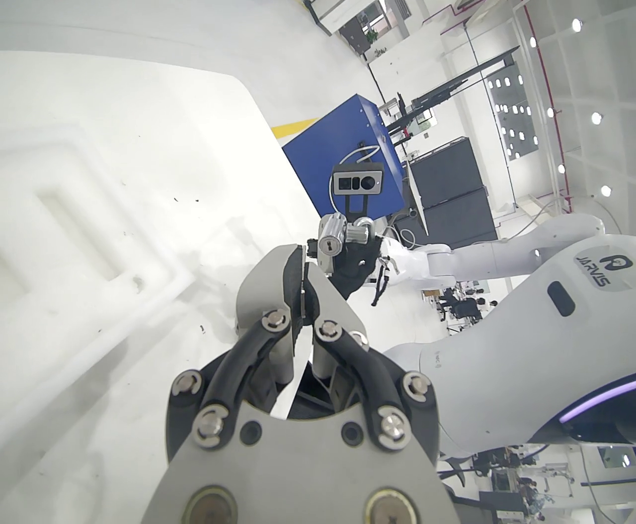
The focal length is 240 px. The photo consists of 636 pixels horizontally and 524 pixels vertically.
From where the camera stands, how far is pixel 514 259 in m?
0.487

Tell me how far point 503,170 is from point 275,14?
5683mm

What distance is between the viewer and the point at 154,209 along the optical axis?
1.013 ft

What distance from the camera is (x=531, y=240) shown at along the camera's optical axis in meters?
0.473

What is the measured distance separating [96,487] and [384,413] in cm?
27.8

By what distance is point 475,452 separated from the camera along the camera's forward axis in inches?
16.02

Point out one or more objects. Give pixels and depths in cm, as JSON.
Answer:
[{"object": "keyhole", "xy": [327, 244], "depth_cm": 18.9}]

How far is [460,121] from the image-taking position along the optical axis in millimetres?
5140

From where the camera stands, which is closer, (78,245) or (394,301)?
(78,245)

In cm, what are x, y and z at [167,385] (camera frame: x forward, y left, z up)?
(25.7, 15.3, -13.3)

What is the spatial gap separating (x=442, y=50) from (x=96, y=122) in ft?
25.250

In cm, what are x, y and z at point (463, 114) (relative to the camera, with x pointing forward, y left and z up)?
(510.4, -359.0, 340.5)

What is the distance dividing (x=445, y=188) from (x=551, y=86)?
4083mm

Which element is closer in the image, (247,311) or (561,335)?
(247,311)

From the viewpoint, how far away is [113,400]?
0.214 metres

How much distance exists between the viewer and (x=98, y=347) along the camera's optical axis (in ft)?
0.622

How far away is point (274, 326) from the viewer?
88mm

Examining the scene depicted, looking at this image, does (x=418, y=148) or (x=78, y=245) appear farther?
(x=418, y=148)
